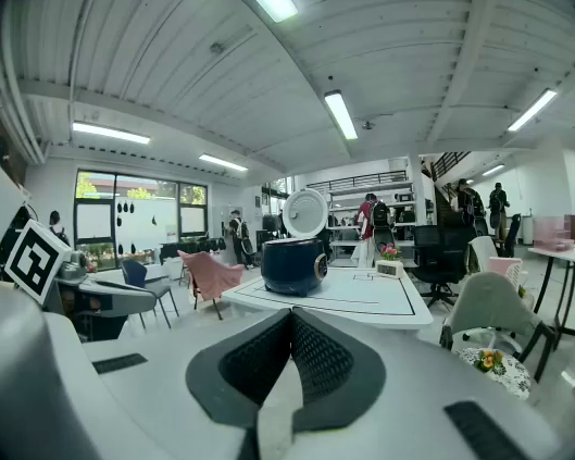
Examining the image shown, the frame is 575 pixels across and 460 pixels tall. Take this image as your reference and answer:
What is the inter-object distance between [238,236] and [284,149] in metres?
2.677

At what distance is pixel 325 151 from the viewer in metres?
3.913

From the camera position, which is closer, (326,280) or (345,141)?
(326,280)

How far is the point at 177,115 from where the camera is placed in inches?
82.02

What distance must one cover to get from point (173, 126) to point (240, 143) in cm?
146.1

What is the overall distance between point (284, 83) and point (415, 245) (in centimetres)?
314.5

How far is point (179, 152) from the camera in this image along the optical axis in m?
3.327

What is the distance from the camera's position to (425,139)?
2937mm

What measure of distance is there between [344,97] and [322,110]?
17.21 inches

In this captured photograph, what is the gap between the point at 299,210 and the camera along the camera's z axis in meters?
0.925

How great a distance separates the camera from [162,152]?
10.289 feet

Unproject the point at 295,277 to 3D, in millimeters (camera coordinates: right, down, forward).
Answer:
(29, 187, 630)

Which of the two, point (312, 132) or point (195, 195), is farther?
point (195, 195)

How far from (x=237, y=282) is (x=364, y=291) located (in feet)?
6.412

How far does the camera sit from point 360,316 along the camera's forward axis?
46.3cm

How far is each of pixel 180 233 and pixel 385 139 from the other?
235.19 inches

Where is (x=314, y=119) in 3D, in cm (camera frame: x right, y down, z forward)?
(47.5, -197.4, 257.1)

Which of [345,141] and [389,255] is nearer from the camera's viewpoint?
[389,255]

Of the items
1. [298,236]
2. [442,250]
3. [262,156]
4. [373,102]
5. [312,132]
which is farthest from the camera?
[262,156]

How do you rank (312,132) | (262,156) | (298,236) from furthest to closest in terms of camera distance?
(262,156) → (312,132) → (298,236)

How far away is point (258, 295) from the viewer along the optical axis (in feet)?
2.328

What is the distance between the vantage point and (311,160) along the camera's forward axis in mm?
4451

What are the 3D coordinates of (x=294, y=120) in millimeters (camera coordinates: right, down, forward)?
(107, -1951, 2595)
